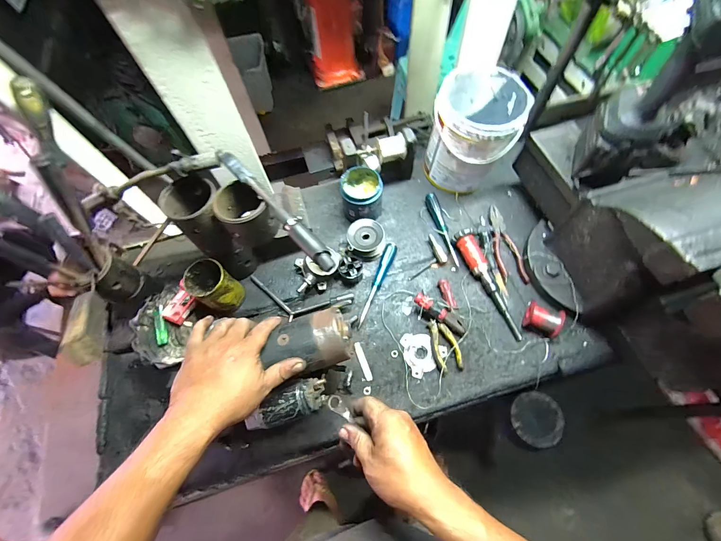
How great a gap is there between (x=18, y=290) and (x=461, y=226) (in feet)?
7.181

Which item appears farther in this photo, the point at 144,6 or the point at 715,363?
the point at 144,6

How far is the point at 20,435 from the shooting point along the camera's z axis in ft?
4.943

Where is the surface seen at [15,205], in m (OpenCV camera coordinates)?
(-0.505, -0.096, 0.452)

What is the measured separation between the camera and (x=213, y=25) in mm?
780

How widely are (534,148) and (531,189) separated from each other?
9.0 cm

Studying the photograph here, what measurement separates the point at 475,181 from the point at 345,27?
1.566 feet

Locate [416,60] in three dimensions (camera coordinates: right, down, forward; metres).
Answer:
(0.185, -0.701, 1.030)

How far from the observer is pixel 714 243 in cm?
37.4

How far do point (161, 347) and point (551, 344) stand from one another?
77.6 centimetres

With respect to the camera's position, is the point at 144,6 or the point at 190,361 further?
the point at 144,6

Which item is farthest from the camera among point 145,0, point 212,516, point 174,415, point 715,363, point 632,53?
point 212,516

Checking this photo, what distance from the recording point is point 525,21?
0.823 m

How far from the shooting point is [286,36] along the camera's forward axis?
193.6 centimetres

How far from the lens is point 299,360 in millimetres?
413

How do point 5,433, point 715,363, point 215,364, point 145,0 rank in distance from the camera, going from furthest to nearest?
point 5,433 > point 145,0 > point 715,363 > point 215,364

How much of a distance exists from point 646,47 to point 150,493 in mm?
960

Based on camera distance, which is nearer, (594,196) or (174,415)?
(174,415)

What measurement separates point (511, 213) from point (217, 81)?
0.712 meters

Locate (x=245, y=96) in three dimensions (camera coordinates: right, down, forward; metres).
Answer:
(-0.362, -0.550, 0.974)

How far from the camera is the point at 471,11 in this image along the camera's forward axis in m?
0.655

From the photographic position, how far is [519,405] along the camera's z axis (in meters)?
1.233

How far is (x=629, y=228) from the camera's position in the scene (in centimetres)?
43.5
